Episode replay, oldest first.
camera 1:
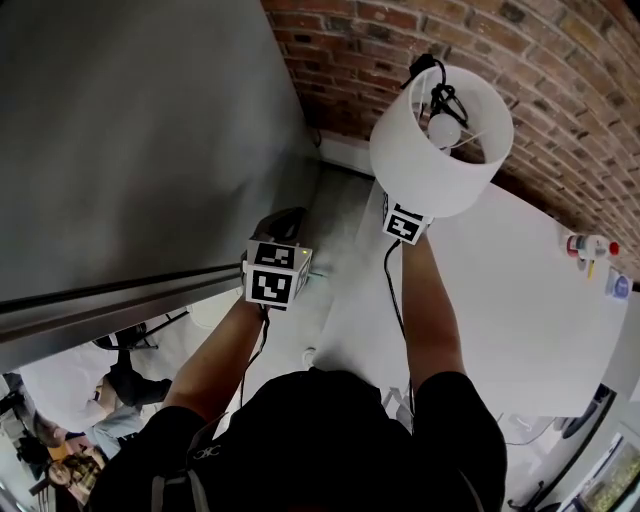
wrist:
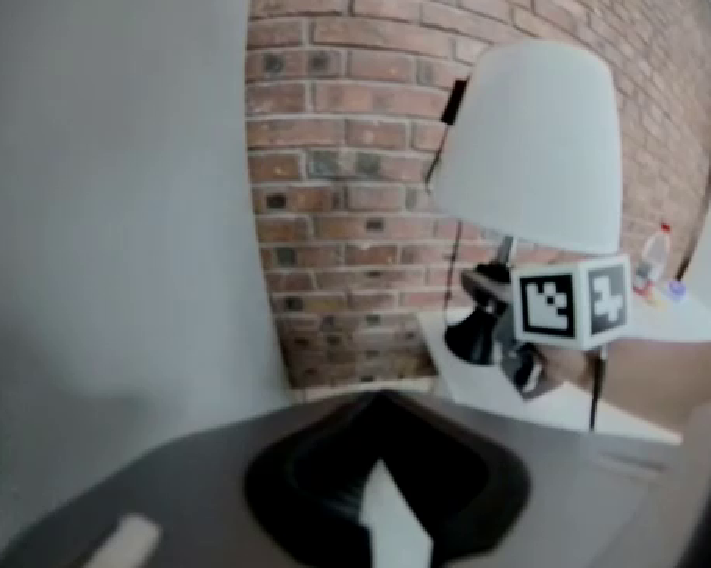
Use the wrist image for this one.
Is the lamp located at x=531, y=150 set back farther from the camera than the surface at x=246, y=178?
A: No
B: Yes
A

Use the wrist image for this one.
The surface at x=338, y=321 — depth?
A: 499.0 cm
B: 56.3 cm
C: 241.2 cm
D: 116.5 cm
B

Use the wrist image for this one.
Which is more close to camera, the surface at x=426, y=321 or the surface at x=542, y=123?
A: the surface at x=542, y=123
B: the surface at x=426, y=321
A

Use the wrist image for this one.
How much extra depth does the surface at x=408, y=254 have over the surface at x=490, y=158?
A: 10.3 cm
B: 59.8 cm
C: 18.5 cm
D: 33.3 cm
D

